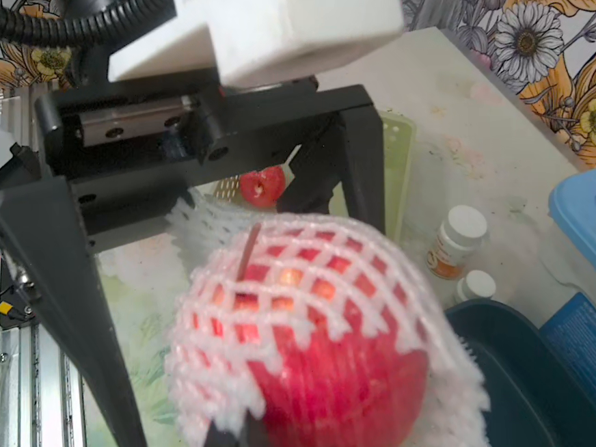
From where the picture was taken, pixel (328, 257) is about 10.8 cm away.
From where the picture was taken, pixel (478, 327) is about 52.6 cm away.
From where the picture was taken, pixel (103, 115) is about 14.2 cm away.
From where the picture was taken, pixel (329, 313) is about 9.8 cm away.
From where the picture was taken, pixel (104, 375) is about 12.9 cm away.
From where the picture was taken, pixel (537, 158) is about 72.0 cm away.
